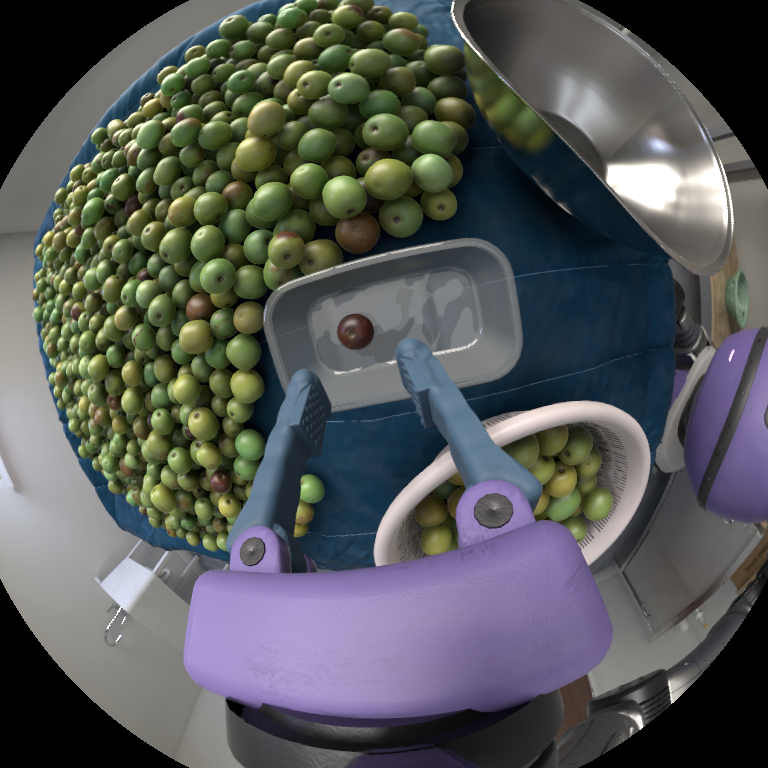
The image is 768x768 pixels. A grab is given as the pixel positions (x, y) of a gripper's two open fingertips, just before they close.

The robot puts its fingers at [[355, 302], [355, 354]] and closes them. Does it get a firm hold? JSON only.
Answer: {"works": true}

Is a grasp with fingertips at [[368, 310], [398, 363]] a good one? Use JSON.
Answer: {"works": false, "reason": "slips"}

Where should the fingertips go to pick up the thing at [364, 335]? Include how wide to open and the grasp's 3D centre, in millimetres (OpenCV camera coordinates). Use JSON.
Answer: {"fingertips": [[341, 303], [376, 353]], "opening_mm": 49, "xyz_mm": [-20, -44, 203]}

